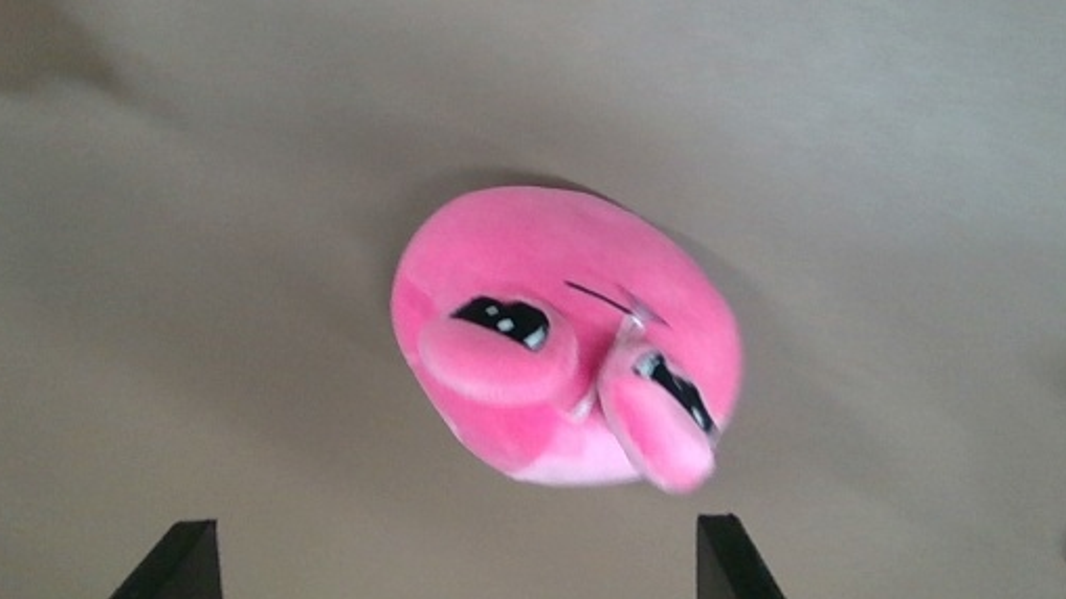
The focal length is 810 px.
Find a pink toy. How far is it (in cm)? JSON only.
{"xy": [570, 342], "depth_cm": 32.7}
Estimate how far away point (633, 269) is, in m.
0.38
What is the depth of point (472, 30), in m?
0.48
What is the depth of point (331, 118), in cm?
50.5
